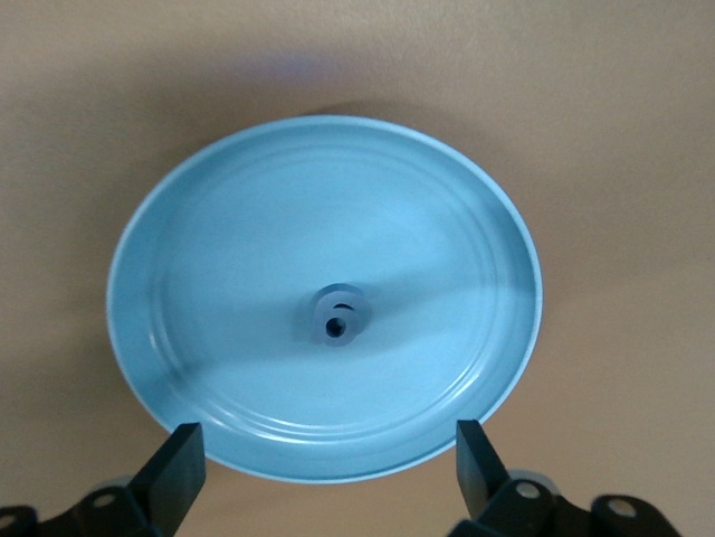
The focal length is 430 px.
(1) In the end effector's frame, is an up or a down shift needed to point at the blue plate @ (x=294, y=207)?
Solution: up
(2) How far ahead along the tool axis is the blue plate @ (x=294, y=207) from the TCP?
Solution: 0.037 meters
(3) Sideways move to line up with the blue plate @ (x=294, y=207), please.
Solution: left 0.018 meters
